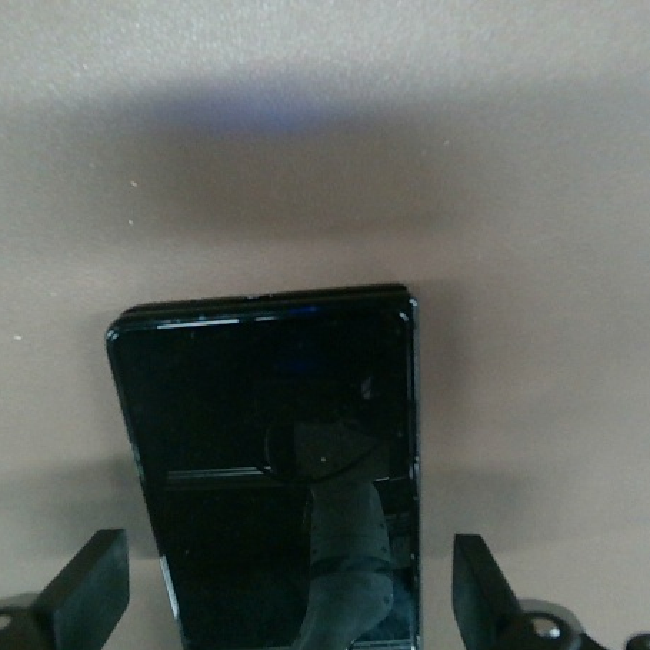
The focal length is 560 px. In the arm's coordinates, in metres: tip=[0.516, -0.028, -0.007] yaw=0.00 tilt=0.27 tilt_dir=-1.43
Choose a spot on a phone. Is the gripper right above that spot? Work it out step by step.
Phone: pixel (269, 406)
Going straight down, the gripper lands at: (295, 546)
Error right in the image ~ -0.004 m
Error up in the image ~ 0.054 m
Image right, in the arm's axes = (cos(yaw), sin(yaw)) = (cos(0.00), sin(0.00)) = (1.000, 0.000)
Image up, in the arm's axes = (-sin(yaw), cos(yaw)) = (0.000, 1.000)
Move = error right * image right + error up * image up = -0.004 * (1.000, 0.000) + 0.054 * (0.000, 1.000) = (-0.004, 0.054) m
Target = tip + move = (0.516, -0.028) + (-0.004, 0.054) = (0.512, 0.026) m
Distance to move = sqrt((-0.004)**2 + 0.054**2) = 0.054 m
Lined up (within 0.02 m)? 0.054 >= 0.02, so no
